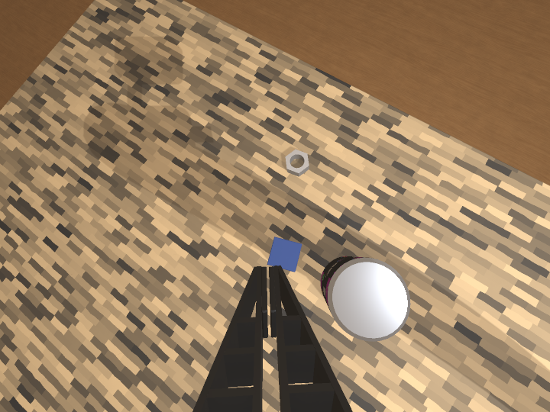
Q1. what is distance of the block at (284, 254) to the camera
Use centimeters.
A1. 31.2

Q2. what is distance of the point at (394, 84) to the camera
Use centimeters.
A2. 137.3

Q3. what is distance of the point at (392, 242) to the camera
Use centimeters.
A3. 33.4

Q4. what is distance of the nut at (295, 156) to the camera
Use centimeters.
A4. 36.4

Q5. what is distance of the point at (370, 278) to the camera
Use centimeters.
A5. 22.7

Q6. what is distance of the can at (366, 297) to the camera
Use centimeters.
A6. 22.4

